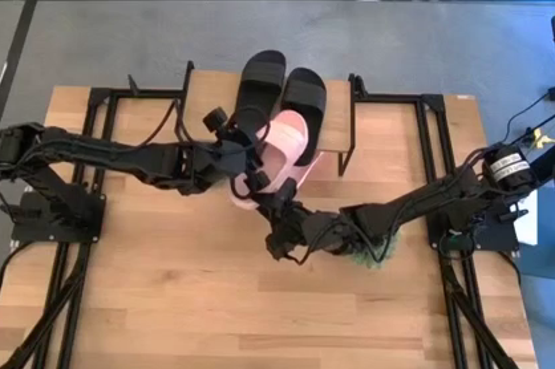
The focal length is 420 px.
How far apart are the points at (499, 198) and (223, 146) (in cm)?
45.4
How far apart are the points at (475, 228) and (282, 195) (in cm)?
46.0
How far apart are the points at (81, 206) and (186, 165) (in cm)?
34.5
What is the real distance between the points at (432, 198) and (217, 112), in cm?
41.5
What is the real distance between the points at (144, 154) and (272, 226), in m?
0.29
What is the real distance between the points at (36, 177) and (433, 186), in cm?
68.9
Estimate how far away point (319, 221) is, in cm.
71.0
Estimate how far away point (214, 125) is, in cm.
82.5
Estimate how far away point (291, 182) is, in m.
0.77
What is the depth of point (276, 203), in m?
0.76
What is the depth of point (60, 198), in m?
0.86
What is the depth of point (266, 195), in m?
0.85
